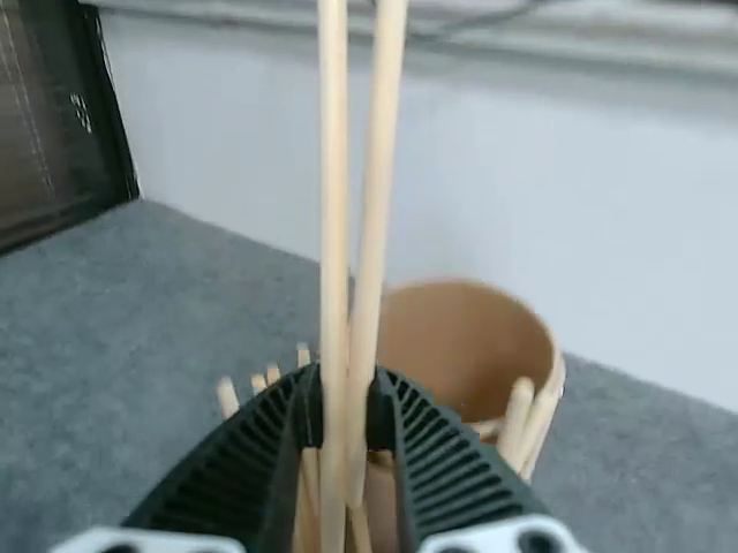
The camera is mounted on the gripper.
[request] Distance of the cup at pixel x=461, y=347 from the lens?
[A] 8 inches
[B] 5 inches
[reply] [A]
[request] Distance of the dark panel at pixel x=52, y=115 from the lens?
[A] 42 inches
[B] 82 inches
[C] 22 inches
[D] 159 inches
[reply] [C]
[request] Distance of the spot at pixel x=428, y=509 from the lens?
[A] 2 inches
[B] 10 inches
[C] 6 inches
[D] 3 inches
[reply] [D]
